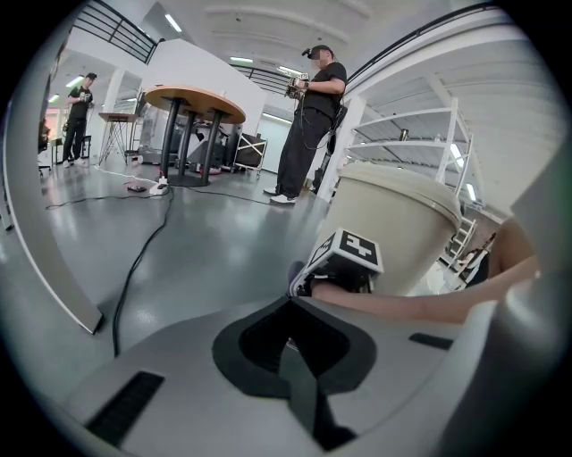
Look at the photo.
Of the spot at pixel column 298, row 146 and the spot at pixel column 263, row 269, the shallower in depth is the spot at pixel column 263, row 269.
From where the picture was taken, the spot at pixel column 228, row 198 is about 103 centimetres away.
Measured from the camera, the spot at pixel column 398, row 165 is 173 centimetres away.
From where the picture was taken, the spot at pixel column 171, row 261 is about 34 centimetres away.
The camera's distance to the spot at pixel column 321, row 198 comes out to 275 centimetres.
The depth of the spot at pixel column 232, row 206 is 91 centimetres.
